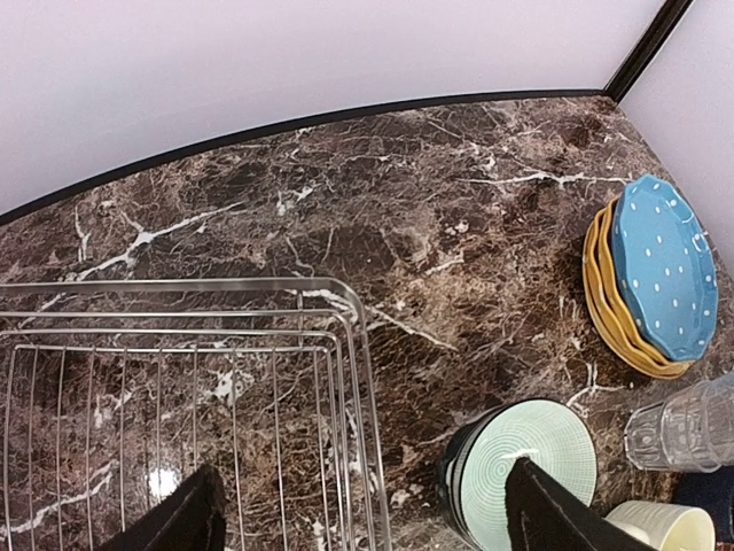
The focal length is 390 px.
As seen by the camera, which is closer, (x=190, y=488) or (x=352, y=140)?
(x=190, y=488)

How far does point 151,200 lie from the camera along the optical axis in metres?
0.350

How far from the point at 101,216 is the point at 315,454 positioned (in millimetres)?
304

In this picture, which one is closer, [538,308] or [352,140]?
[538,308]

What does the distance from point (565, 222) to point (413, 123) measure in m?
0.212

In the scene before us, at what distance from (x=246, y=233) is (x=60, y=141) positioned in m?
0.233

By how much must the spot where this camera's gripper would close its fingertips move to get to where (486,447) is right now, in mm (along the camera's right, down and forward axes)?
(79, 53, 132)

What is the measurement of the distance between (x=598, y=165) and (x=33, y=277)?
2.278ft

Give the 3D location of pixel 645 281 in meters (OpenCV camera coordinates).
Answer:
(0.270, 0.005, 0.302)

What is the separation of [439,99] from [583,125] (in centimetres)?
23.4

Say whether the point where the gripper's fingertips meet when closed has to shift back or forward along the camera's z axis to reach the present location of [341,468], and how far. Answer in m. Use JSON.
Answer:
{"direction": "forward", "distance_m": 0.183}

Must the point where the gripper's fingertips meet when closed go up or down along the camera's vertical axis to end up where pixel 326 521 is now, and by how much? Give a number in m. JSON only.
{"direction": "down", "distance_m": 0.129}

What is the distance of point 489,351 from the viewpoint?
0.330 metres

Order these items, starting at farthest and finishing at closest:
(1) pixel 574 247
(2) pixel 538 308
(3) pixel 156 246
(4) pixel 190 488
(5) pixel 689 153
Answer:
(5) pixel 689 153, (1) pixel 574 247, (2) pixel 538 308, (3) pixel 156 246, (4) pixel 190 488

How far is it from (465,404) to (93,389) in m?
0.313

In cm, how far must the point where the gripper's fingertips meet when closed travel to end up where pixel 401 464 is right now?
21.3

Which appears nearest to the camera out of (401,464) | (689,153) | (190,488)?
(190,488)

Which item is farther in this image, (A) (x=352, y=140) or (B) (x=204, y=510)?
(A) (x=352, y=140)

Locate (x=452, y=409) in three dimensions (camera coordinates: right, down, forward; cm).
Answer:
(7.8, 10.8, 30.5)

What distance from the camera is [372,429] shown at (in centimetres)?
29.1

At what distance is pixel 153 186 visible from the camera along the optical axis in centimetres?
35.7

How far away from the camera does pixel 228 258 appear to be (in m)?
0.336

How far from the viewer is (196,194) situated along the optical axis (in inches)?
14.12

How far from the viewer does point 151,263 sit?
323 mm

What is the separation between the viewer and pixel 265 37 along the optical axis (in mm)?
325

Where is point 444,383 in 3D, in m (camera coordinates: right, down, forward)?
(0.072, 0.089, 0.313)

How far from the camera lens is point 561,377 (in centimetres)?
32.8
